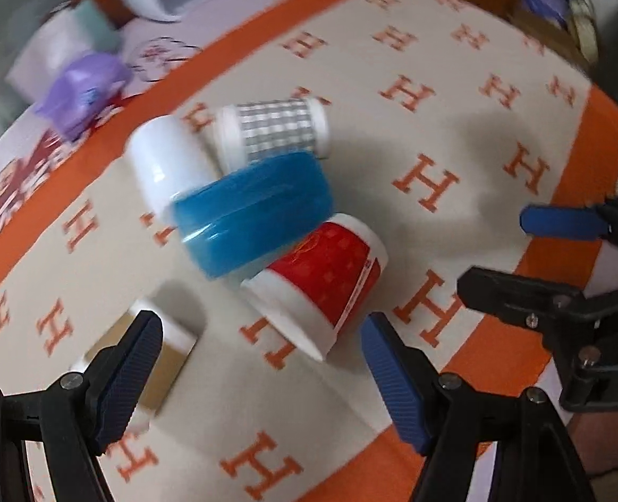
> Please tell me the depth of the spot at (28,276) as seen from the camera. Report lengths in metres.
The distance between the lens and the spot at (28,276) is 0.28m.
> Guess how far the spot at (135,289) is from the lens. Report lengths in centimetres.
The camera sees the spot at (135,289) at a depth of 27cm.
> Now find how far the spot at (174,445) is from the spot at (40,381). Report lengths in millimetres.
Taking depth into account, the spot at (40,381) and the spot at (174,445) are 173mm apart.
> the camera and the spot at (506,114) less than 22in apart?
Yes
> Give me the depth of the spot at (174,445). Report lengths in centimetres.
In camera coordinates, the spot at (174,445) has a depth of 21cm.
